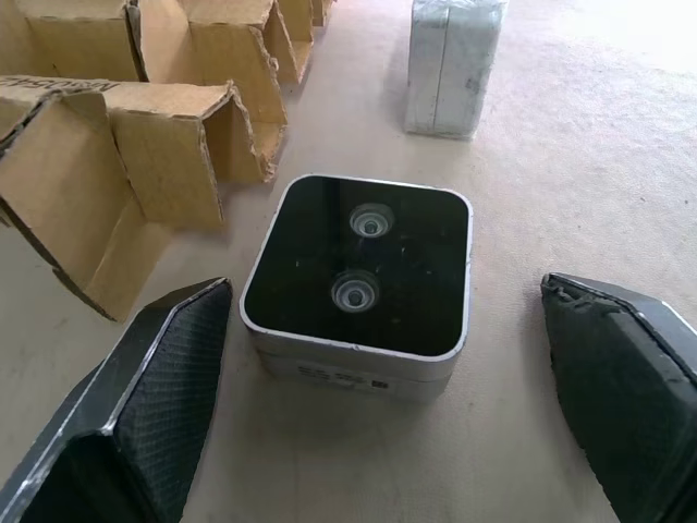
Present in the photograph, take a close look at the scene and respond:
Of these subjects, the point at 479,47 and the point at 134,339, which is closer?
the point at 134,339

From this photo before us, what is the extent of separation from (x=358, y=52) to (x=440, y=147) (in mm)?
61

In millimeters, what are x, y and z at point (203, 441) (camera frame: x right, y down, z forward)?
(-27, 36, 84)

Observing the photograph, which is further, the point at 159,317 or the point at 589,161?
the point at 589,161

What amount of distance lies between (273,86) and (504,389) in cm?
9.7

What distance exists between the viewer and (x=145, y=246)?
10.6cm

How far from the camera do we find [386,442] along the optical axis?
0.275ft

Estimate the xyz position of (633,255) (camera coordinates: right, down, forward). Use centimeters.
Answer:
(7.4, -0.1, 10.8)

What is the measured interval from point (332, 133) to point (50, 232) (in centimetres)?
8.6

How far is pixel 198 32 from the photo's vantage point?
114mm

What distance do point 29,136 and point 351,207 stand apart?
0.200 ft

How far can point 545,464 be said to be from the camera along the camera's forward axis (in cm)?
8.0

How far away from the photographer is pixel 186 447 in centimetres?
7.4

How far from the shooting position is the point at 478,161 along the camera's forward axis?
0.131m

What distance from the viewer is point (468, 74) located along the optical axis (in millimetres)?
120

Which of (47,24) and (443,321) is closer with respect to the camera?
(443,321)

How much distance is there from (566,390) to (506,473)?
21 millimetres

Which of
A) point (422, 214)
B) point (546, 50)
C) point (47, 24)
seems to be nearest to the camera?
point (422, 214)

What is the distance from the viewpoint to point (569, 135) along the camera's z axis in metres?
0.137

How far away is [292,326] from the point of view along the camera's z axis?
0.253ft

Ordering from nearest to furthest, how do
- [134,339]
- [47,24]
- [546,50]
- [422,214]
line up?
[134,339] → [422,214] → [47,24] → [546,50]

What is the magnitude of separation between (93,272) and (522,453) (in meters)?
0.094

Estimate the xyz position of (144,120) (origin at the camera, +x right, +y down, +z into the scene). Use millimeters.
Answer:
(-40, -28, 88)
